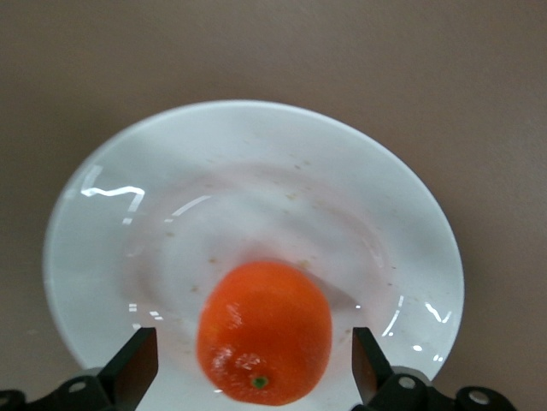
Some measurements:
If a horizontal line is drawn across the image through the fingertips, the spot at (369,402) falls below it.
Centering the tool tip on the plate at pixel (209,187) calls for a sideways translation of 2.6cm to the left.
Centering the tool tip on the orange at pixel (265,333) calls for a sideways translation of 0.5cm to the right.
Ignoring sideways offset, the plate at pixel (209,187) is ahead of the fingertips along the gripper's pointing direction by 2.3cm.
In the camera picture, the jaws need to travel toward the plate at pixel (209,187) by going up.
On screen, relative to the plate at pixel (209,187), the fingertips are lower.
